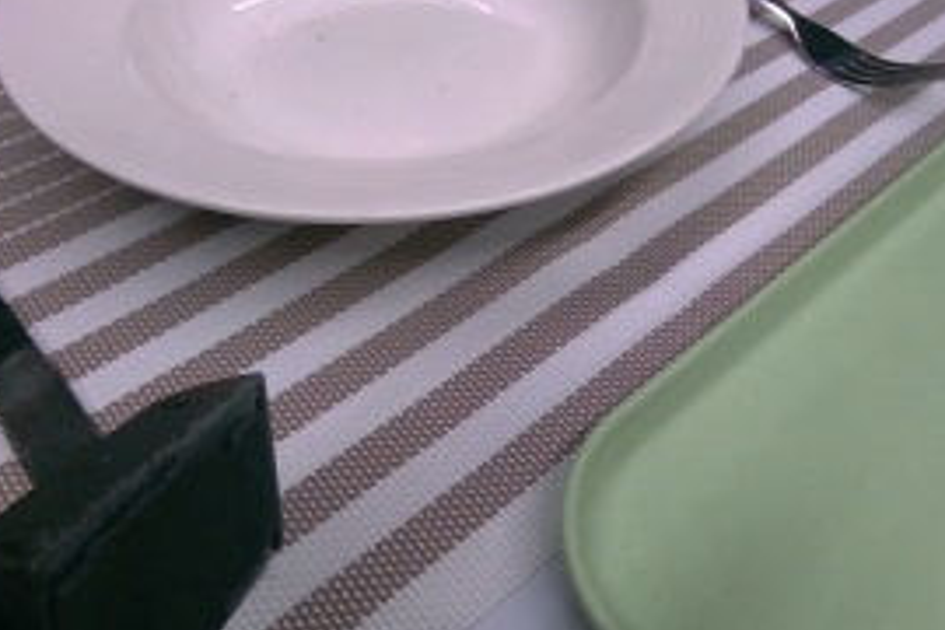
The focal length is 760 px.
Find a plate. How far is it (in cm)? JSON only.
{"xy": [292, 75], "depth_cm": 23.7}
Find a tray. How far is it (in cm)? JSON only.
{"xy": [817, 603], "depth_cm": 15.2}
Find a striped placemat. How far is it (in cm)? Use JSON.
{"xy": [449, 341], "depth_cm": 18.8}
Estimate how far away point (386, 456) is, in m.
0.168
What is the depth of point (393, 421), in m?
0.173
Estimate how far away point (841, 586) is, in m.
0.154
